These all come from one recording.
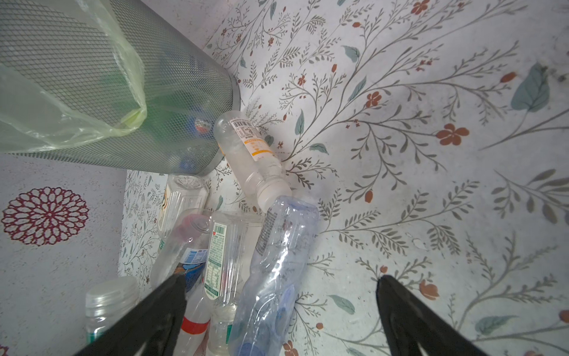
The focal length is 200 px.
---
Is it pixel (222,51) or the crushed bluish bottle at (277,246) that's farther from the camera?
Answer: pixel (222,51)
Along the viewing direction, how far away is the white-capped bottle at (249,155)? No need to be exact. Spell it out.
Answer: twenty-three centimetres
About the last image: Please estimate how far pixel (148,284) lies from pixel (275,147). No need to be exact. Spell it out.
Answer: forty-five centimetres
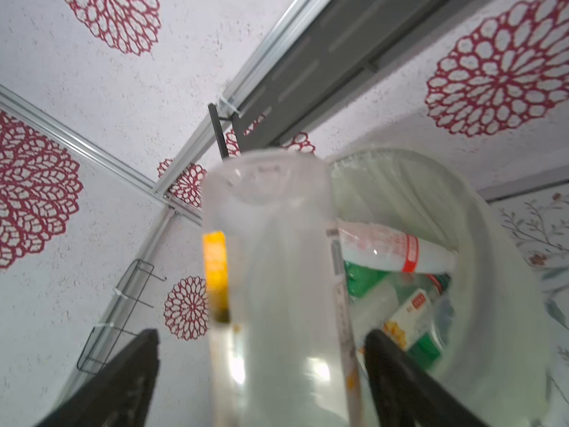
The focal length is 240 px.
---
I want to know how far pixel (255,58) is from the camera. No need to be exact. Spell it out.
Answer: thirty-four centimetres
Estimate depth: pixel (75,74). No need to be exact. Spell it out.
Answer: forty-four centimetres
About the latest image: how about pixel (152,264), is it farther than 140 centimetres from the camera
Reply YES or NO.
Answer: NO
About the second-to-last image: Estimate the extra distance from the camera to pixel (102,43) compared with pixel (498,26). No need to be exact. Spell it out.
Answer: four centimetres
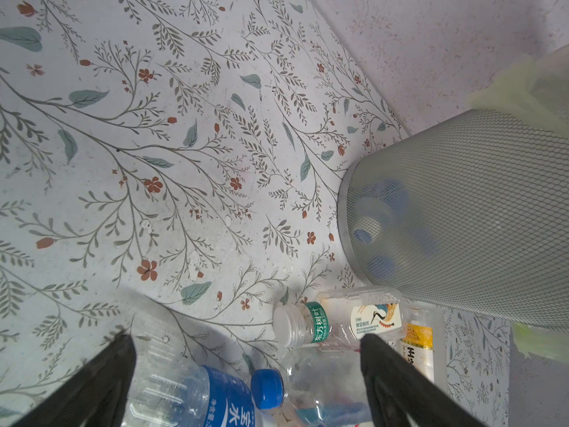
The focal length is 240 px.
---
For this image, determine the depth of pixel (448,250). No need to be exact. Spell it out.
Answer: twenty-seven centimetres
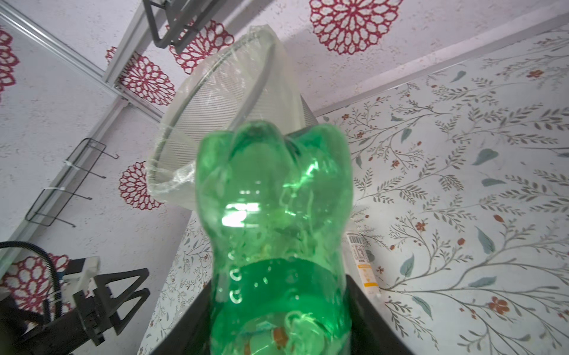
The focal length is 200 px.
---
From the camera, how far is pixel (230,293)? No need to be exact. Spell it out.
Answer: six centimetres
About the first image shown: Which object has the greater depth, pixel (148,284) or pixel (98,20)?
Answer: pixel (148,284)
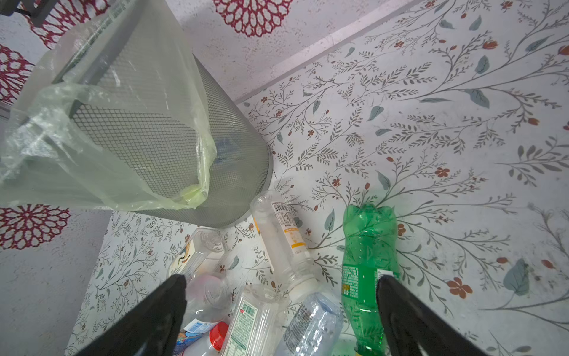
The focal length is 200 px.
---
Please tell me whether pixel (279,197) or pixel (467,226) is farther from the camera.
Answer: pixel (279,197)
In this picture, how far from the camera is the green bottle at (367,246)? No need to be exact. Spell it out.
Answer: twenty-two centimetres
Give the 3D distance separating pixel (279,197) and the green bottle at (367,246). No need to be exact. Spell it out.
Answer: fifteen centimetres
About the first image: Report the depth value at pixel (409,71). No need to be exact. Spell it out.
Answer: nineteen centimetres
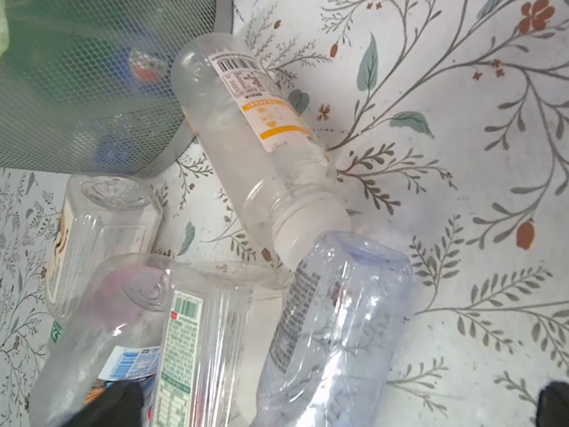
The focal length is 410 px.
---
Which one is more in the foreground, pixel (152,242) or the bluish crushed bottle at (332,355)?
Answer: the bluish crushed bottle at (332,355)
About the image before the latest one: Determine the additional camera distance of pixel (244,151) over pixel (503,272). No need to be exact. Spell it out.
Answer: thirteen centimetres
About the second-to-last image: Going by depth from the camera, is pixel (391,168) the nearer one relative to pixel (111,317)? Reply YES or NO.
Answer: YES
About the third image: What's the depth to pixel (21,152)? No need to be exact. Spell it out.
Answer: sixteen centimetres
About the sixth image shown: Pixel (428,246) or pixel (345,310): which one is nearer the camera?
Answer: pixel (345,310)
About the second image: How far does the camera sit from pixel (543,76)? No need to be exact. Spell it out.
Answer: thirty-three centimetres
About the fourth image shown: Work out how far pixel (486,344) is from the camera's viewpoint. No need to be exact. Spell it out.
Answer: twenty-two centimetres
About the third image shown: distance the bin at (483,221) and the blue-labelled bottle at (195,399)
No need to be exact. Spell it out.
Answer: twenty-eight centimetres
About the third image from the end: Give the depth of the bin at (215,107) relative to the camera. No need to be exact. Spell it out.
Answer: forty centimetres
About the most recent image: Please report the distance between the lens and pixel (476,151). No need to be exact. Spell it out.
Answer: eighteen centimetres
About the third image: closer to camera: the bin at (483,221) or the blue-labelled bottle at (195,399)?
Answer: the blue-labelled bottle
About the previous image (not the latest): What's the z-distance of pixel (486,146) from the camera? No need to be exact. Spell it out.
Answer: twenty-five centimetres
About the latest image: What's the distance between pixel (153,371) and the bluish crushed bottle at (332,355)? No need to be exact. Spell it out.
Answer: seventeen centimetres
